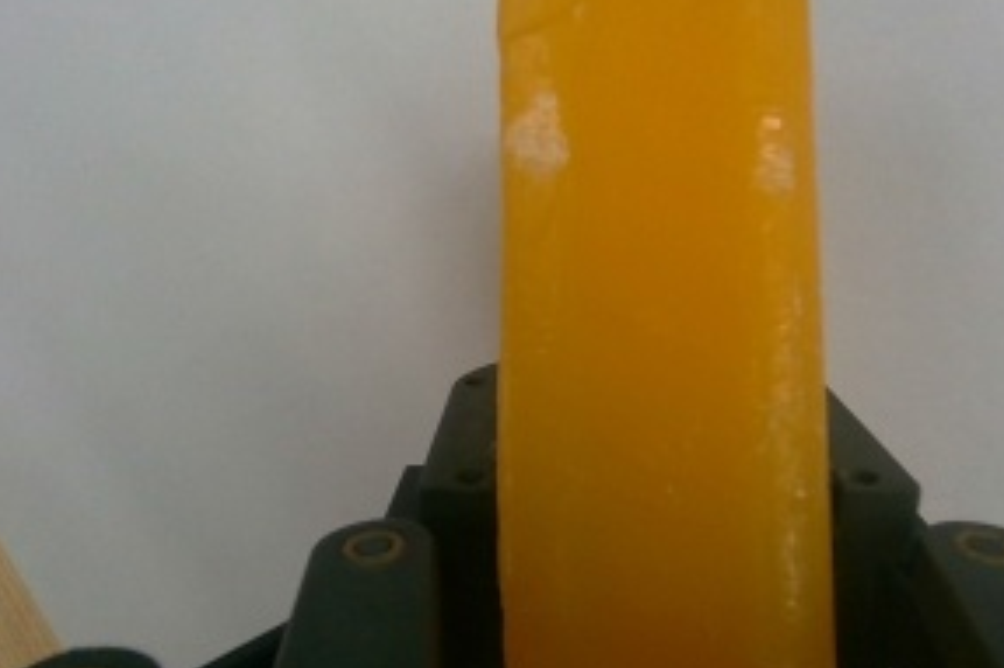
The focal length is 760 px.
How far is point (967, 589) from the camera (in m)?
0.065
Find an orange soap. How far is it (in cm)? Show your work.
Pixel: (666, 561)
Opposite edges: (502, 381), (820, 381)
Apparent size = 820 - 502 = 318 px
Physical size ~ 3.0 cm
Distance = focal length * physical size / apparent size = 760 * 3.0 / 318 = 7.2 cm
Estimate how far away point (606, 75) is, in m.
0.070
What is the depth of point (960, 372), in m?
0.131
